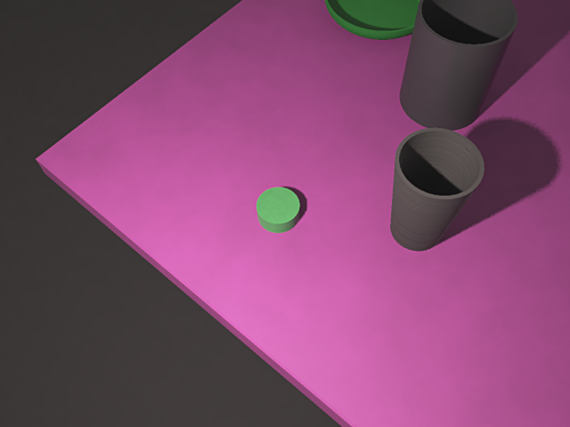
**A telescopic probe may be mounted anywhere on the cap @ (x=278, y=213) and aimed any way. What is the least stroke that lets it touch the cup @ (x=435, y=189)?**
3.2 inches

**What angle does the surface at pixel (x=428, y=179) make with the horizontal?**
84°

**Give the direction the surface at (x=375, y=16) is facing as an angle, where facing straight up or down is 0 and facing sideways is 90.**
0°

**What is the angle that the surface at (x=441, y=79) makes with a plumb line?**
0°

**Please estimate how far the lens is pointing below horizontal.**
59°

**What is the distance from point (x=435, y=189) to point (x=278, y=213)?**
5.4 inches

